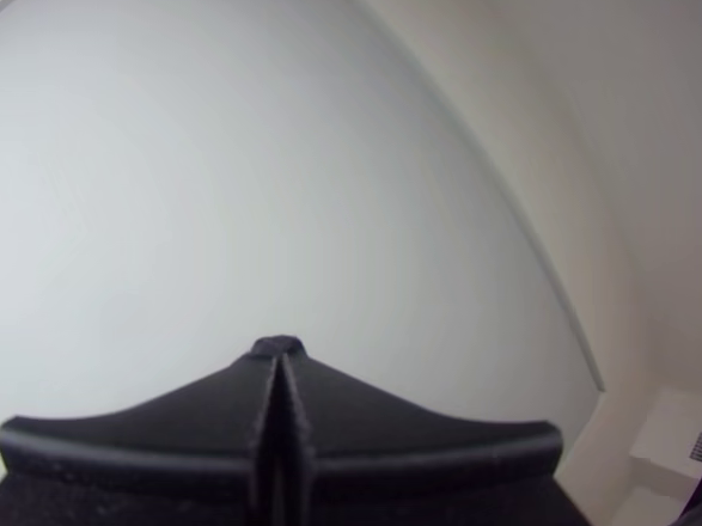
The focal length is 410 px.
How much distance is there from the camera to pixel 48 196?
547 millimetres

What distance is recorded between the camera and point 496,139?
936 millimetres

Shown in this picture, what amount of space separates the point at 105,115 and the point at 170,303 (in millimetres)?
353

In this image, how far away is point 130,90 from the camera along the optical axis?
24.01 inches

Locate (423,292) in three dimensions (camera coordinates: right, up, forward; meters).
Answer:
(0.154, -0.061, 0.859)

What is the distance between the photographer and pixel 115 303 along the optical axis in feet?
1.963

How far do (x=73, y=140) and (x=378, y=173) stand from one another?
1.913ft

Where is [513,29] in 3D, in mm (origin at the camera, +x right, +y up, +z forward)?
(463, 608, 917)

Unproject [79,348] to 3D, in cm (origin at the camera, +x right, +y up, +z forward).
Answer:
(-44.4, -14.8, 56.7)

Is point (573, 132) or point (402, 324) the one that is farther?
point (573, 132)

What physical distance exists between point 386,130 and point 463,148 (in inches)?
8.29

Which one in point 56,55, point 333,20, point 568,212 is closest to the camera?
point 56,55

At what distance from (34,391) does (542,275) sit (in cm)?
118.4

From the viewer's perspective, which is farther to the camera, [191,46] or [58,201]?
[191,46]

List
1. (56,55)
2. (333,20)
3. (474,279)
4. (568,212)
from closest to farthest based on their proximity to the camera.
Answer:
(56,55), (333,20), (474,279), (568,212)

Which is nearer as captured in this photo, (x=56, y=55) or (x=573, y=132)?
(x=56, y=55)

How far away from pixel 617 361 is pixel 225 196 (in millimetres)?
1384

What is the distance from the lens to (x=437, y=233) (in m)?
0.877

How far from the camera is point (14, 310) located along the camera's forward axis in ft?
1.696

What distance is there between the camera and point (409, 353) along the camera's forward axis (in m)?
0.841

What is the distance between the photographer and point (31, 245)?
0.534 metres

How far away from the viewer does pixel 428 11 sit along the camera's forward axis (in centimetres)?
88.4

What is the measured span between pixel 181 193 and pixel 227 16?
38.1 cm
